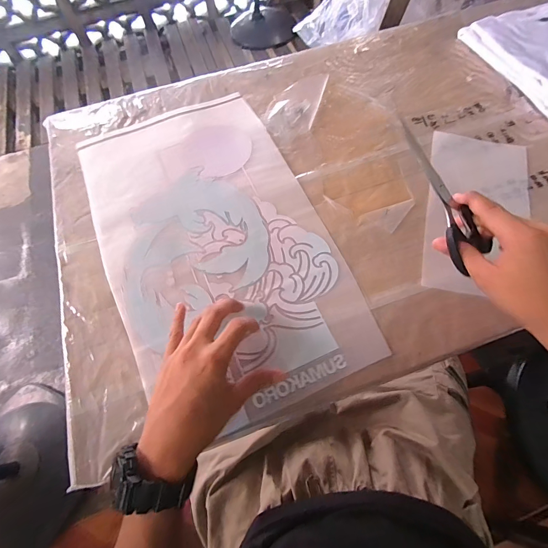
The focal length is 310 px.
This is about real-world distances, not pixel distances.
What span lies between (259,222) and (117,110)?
33.1cm

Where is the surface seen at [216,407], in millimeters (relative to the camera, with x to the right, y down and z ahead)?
(-50, 118, 274)

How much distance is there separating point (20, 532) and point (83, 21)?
8.383 ft

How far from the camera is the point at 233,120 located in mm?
488

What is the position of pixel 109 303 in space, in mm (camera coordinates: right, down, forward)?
(-202, 36, 382)

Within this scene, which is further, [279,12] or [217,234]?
[279,12]

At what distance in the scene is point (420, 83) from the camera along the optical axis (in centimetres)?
51.4

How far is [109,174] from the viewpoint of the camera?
0.46m

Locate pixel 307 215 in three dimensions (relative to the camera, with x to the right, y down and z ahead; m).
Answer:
(0.045, -0.079, 0.417)

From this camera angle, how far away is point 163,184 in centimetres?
44.6

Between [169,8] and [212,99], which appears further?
[169,8]

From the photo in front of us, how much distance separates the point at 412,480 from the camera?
47.4cm

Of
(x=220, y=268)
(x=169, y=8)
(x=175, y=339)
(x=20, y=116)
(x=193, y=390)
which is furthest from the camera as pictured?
(x=169, y=8)

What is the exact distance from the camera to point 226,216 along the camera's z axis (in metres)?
0.42

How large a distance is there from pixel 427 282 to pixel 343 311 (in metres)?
0.11

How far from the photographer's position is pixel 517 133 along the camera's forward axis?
45.7 centimetres

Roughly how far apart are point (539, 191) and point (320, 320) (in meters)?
0.34

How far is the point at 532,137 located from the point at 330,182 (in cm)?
30.5

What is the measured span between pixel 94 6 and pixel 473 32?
2285 mm

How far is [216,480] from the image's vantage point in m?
0.49

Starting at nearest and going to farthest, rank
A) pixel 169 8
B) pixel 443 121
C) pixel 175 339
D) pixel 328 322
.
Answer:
1. pixel 175 339
2. pixel 328 322
3. pixel 443 121
4. pixel 169 8

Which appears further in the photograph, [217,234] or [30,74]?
[30,74]

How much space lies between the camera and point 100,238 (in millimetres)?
416
